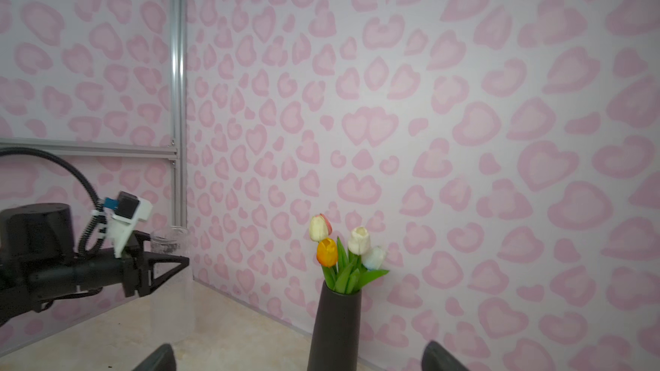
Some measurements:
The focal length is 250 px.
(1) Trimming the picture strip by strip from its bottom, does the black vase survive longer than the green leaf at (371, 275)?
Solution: no
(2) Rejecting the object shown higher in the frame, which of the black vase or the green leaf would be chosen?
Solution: the black vase
